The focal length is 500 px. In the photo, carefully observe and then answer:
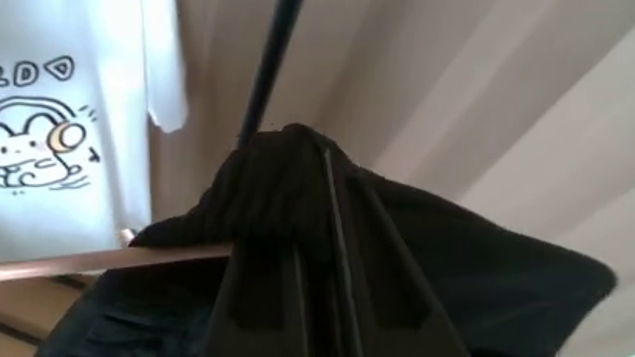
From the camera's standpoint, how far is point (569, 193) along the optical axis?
0.82 m

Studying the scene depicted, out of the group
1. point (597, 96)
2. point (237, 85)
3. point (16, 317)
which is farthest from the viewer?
point (16, 317)

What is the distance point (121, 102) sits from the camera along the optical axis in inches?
26.14

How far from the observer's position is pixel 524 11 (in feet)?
1.98

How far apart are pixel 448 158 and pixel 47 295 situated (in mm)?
1018

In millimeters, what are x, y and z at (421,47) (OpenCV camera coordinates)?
(133, -171, 674)

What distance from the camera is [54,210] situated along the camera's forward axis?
75.6 centimetres

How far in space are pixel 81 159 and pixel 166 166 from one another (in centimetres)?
30.9

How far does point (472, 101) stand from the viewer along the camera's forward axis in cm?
72.5

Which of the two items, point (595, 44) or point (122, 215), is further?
point (122, 215)

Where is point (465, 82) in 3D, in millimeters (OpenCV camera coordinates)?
(198, -129, 702)

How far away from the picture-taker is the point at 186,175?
40.63 inches

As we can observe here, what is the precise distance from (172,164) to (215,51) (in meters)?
0.34

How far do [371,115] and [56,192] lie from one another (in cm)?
49.4

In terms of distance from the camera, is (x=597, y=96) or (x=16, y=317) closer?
(x=597, y=96)

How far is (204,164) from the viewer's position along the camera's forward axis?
38.79 inches

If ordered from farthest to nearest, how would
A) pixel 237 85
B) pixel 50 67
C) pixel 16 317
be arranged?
pixel 16 317
pixel 237 85
pixel 50 67

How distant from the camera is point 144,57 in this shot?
0.63 meters

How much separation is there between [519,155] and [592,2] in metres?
0.26

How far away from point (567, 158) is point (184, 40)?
0.58 metres

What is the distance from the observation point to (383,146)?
84.0 centimetres

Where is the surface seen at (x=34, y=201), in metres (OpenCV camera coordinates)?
(-0.427, 0.034, 0.721)

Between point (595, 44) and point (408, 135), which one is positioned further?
point (408, 135)
